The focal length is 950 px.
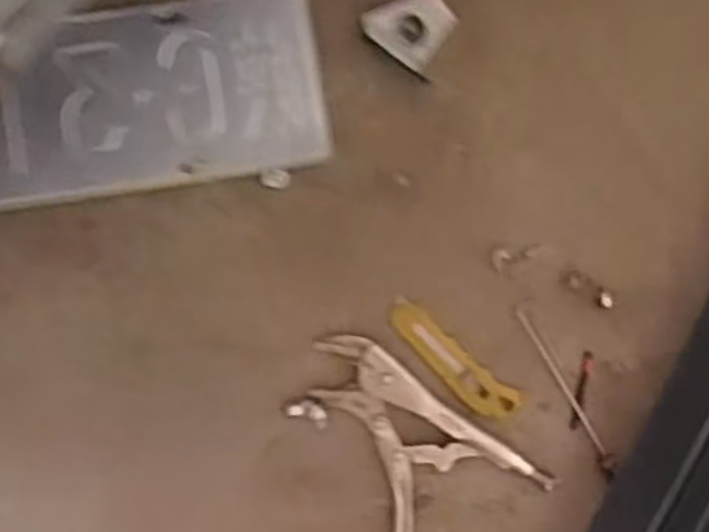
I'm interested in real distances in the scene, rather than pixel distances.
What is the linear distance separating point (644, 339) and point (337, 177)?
0.293m

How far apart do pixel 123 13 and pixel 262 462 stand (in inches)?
14.61

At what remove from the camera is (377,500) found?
2.546ft

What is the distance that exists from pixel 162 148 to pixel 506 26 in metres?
0.290

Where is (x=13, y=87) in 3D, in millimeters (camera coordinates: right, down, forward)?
(-255, -133, 722)

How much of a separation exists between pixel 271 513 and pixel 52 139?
1.136 feet

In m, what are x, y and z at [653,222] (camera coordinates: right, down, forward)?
(0.251, -0.036, 0.788)

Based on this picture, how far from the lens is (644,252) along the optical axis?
78.6cm

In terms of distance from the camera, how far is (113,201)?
753mm

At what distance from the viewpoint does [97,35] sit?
0.728 m

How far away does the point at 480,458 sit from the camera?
0.781m

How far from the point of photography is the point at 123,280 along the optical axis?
2.507 ft

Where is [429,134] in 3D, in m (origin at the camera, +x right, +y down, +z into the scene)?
(0.061, -0.106, 0.764)

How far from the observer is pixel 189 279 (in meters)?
0.766

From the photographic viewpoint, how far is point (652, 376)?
0.797 m

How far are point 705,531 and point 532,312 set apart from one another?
22.3cm

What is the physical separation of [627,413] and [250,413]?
31.7 centimetres

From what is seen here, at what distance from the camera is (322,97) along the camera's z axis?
752mm
